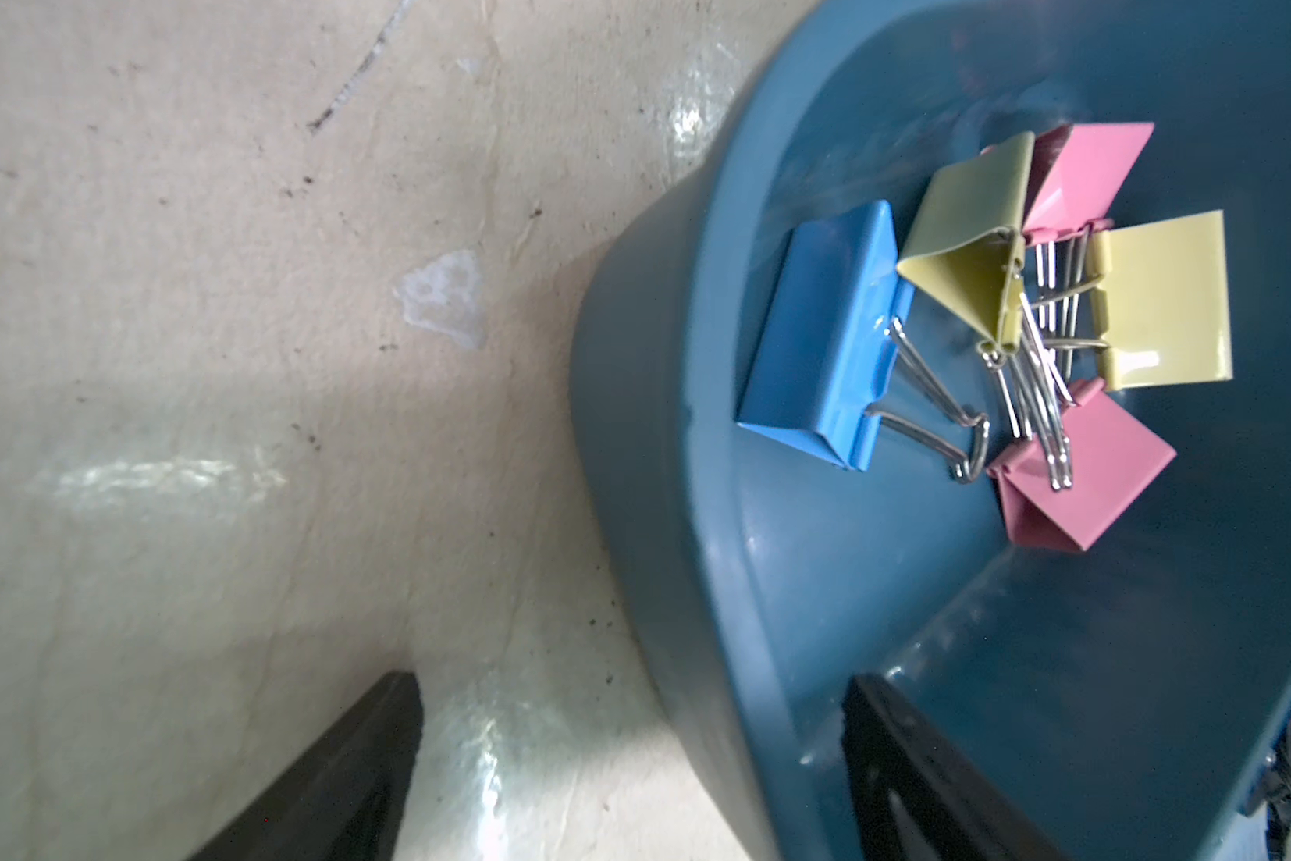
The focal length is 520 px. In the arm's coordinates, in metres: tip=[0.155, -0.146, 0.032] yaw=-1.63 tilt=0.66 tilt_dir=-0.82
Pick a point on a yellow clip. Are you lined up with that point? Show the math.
Yellow clip: at (965, 245)
Spot straight below the gripper: (605, 656)
Gap right in the picture ≈ 0.081 m
Gap up in the picture ≈ 0.086 m
Picture right, in the arm's axes = (cos(yaw), sin(yaw)) = (cos(-1.63), sin(-1.63)) = (-0.059, -0.998)
Picture up, in the arm's axes = (-sin(yaw), cos(yaw)) = (0.998, -0.059)
Move = gap right · picture right + gap up · picture up = 0.081 · (-0.059, -0.998) + 0.086 · (0.998, -0.059) = (0.081, -0.086) m
Target = tip + move = (0.155, -0.146) + (0.081, -0.086) = (0.236, -0.232) m
Distance to move = √(0.081² + (-0.086)²) = 0.118 m
Lined up (within 0.02 m)? 0.118 ≥ 0.02, so no
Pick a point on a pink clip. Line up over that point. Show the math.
Pink clip: at (1085, 154)
Spot straight below the gripper: (605, 656)
Gap right in the picture ≈ 0.137 m
Gap up in the picture ≈ 0.117 m
Picture right, in the arm's axes = (cos(yaw), sin(yaw)) = (cos(-1.63), sin(-1.63)) = (-0.059, -0.998)
Picture up, in the arm's axes = (-sin(yaw), cos(yaw)) = (0.998, -0.059)
Move = gap right · picture right + gap up · picture up = 0.137 · (-0.059, -0.998) + 0.117 · (0.998, -0.059) = (0.109, -0.144) m
Target = tip + move = (0.155, -0.146) + (0.109, -0.144) = (0.264, -0.290) m
Distance to move = √(0.109² + (-0.144)²) = 0.181 m
Lined up before moving (within 0.02 m)? 0.181 ≥ 0.02, so no
